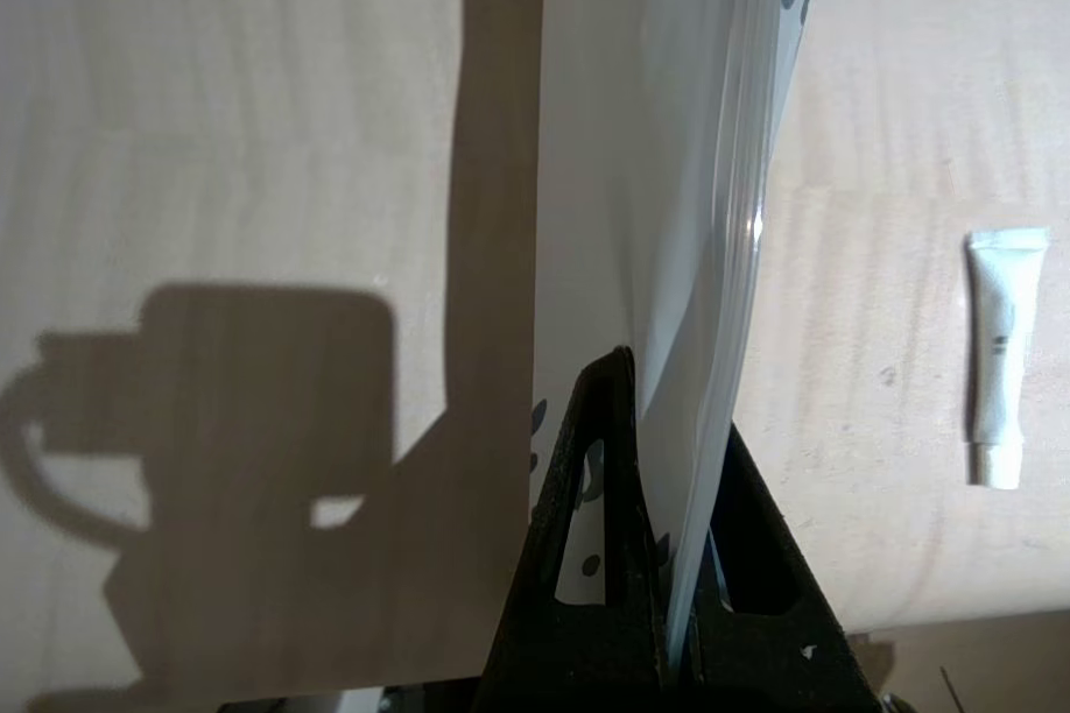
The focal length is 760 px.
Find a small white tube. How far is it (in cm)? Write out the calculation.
Position in the image: (1001, 358)
Edges: (1007, 228), (1007, 489)
Apparent span = 489 - 228 = 261 px
Actual span ≈ 7.5 cm
Distance from the camera = focal length · actual span / apparent span = 760 · 7.5 / 261 = 21.8 cm
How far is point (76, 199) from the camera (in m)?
0.149
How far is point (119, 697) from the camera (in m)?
0.157
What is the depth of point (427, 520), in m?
0.173
